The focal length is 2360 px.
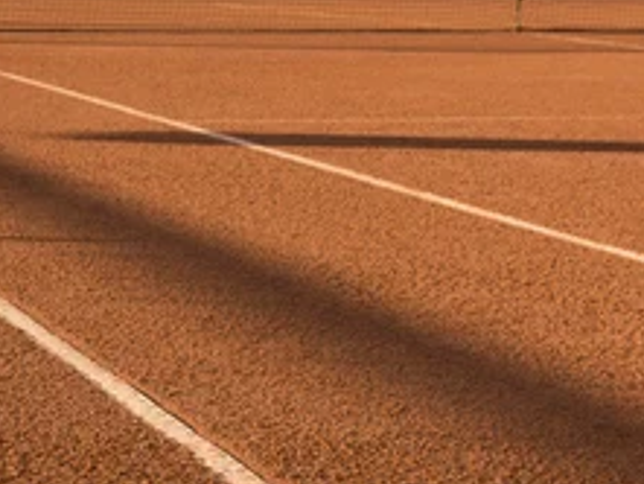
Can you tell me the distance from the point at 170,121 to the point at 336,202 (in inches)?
121

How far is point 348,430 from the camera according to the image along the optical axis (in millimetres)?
4906

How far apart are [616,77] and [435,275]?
25.7 feet

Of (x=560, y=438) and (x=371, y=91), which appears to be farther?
(x=371, y=91)

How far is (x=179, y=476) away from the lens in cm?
451

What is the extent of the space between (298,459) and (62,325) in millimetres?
1489

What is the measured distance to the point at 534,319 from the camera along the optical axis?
20.3 ft

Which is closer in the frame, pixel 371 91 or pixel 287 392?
pixel 287 392

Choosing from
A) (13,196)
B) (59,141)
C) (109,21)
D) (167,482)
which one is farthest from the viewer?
(109,21)

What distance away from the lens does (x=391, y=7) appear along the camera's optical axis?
2378 cm

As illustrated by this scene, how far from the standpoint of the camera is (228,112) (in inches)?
472

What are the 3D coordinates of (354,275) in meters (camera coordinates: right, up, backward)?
(0.09, -0.10, -6.86)

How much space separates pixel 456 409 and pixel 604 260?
2.16 metres

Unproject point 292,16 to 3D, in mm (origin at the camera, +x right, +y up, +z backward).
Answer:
(-270, 2091, -21811)

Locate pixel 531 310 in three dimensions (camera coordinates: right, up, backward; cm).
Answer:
(56, -18, -632)

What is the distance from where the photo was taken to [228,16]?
71.5 feet

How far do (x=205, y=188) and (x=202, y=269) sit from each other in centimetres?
187

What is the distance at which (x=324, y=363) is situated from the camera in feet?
18.3

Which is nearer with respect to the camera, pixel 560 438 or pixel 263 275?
pixel 560 438

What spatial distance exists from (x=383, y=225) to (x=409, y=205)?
1.82 feet

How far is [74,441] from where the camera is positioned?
4.77m

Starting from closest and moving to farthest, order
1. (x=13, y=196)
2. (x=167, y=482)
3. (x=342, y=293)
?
1. (x=167, y=482)
2. (x=342, y=293)
3. (x=13, y=196)

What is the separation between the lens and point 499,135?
35.5 feet
